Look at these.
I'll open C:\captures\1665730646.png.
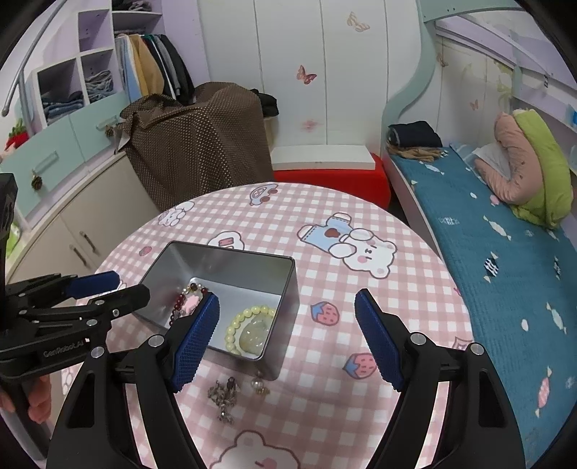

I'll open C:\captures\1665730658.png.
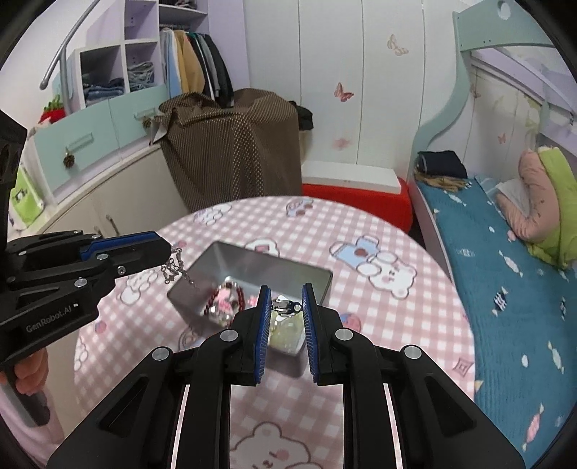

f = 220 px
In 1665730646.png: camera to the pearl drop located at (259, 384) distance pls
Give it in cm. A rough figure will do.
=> About 17 centimetres from the camera.
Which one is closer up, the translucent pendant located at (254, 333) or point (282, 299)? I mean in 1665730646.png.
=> Point (282, 299) is nearer the lens.
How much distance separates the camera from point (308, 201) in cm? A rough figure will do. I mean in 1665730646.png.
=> 37 centimetres from the camera.
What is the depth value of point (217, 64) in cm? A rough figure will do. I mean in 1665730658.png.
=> It's roughly 102 centimetres from the lens.
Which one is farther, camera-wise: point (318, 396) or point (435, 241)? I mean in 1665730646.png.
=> Point (435, 241) lies farther out.
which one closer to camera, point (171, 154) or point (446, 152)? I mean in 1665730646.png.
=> Point (171, 154) sits closer.
